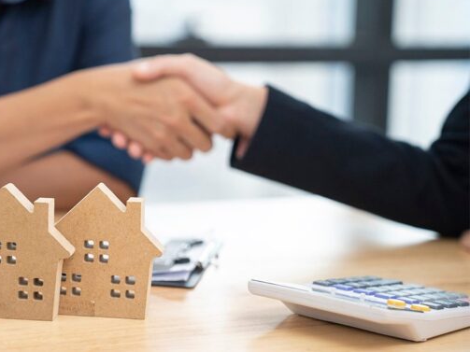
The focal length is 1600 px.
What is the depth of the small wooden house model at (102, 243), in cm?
113.8
